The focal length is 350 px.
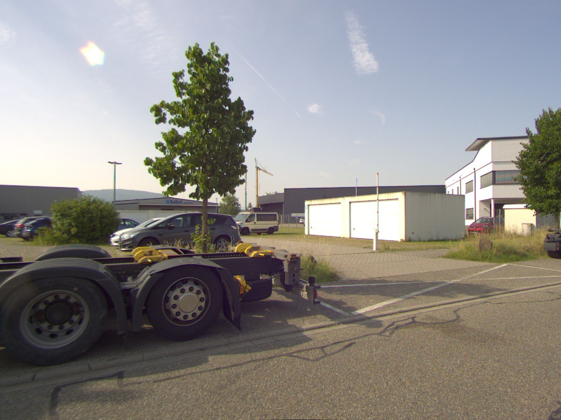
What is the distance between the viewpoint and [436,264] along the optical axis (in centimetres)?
1055

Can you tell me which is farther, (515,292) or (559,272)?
(559,272)

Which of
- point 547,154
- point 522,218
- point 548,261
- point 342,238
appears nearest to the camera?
point 548,261

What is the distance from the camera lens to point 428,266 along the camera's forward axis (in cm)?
1010

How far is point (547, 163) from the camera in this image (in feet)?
47.7

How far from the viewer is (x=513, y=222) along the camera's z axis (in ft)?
79.4

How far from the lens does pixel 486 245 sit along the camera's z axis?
40.0 feet

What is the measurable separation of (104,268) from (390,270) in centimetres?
727

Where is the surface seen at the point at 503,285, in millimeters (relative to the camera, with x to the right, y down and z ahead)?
(5162, 1670, 7631)

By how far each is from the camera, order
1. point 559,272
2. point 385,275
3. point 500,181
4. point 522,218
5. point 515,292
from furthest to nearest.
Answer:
point 500,181 > point 522,218 > point 559,272 > point 385,275 > point 515,292

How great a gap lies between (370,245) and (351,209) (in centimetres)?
1043

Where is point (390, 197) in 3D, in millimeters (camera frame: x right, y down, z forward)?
(7166, -758, 22000)

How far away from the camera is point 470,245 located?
12.1 metres

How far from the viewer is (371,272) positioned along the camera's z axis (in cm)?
896

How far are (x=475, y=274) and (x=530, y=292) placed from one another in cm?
185

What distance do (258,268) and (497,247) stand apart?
1082 cm

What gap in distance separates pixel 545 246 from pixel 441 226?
33.0ft

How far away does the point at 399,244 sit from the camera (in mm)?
16829

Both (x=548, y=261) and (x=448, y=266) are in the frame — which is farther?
(x=548, y=261)

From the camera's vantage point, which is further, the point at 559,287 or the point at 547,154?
the point at 547,154

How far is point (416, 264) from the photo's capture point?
1038cm

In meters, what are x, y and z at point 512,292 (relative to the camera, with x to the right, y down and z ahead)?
(4.98, 1.69, 7.06)

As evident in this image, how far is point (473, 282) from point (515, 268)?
3.07 metres
